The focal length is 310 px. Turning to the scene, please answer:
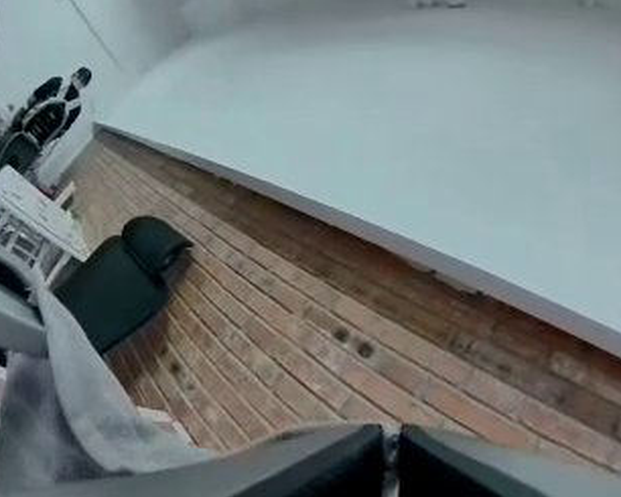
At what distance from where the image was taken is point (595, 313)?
0.34m

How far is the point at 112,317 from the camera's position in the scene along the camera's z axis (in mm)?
902

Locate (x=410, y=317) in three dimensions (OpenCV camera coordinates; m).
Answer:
(0.219, 0.153, 0.638)

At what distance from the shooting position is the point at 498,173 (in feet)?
1.91

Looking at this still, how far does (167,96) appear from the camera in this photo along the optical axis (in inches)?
87.40

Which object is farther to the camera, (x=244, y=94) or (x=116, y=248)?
(x=244, y=94)

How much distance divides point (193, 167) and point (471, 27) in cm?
144.2

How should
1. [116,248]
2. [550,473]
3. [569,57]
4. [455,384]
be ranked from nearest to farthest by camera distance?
[550,473] → [455,384] → [569,57] → [116,248]

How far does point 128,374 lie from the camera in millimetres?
965

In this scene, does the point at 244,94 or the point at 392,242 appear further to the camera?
the point at 244,94

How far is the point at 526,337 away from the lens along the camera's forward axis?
1.610 ft

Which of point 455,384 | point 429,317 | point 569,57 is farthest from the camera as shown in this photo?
point 569,57

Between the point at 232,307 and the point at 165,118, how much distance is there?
1.53 metres

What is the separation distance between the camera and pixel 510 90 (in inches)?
28.63

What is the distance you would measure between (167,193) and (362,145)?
110.5 cm

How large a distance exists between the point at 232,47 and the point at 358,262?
231.5 centimetres

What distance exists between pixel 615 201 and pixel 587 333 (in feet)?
0.95

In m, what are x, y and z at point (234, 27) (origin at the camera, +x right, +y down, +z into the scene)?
(-0.886, -2.268, 2.932)

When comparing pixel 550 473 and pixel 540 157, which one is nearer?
pixel 550 473

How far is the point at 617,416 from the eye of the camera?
1.053 feet

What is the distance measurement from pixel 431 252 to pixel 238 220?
2.454 feet

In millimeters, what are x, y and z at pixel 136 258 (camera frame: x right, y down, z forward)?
(-614, 26, 1070)

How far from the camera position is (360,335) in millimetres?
671
